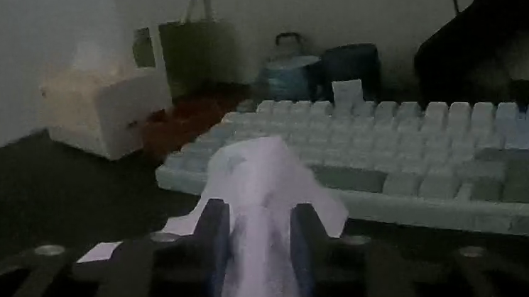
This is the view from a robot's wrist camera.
Operator: Does the tissue box seen at (94, 112) lie closer to the camera than the white keyboard seen at (484, 166), or farther from it? Answer in JSON.
Robot: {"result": "farther"}
Operator: In this photo, which way must the tissue box seen at (94, 112) travel vertically to reach the white keyboard seen at (484, 166): up or down? Answer in JSON.
Robot: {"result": "down"}
Operator: Across the image, toward the white keyboard seen at (484, 166), which way does the tissue box seen at (94, 112) need to go? Left or right? Answer in JSON.
Robot: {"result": "right"}
Operator: Please say whether the tissue box seen at (94, 112) is narrow enough for gripper fingers that open to 0.21 meters. Answer in JSON.
Robot: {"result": true}
